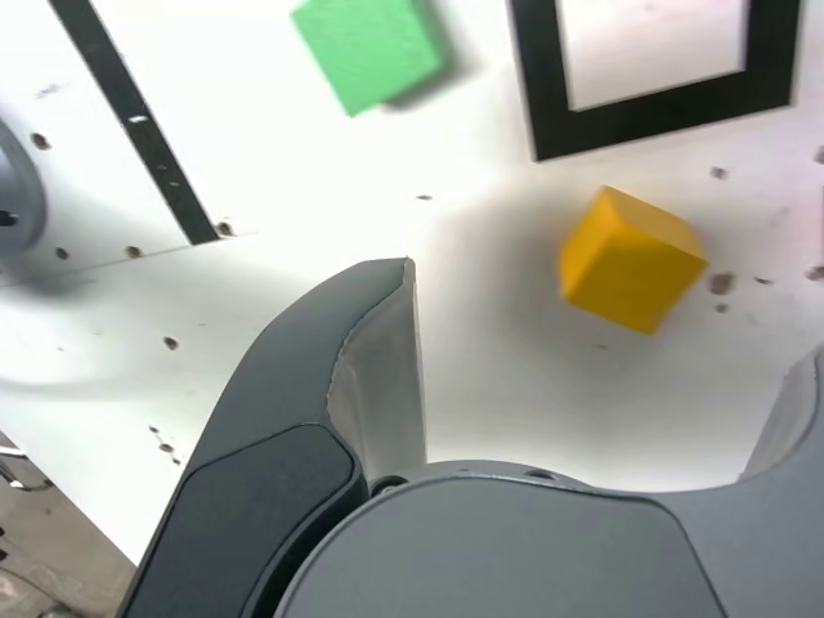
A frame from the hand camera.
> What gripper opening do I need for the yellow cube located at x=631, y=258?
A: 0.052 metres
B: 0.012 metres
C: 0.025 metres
A
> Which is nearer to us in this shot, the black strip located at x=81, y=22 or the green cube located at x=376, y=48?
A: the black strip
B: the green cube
B
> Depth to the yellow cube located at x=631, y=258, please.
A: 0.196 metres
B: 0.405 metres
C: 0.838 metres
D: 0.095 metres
A
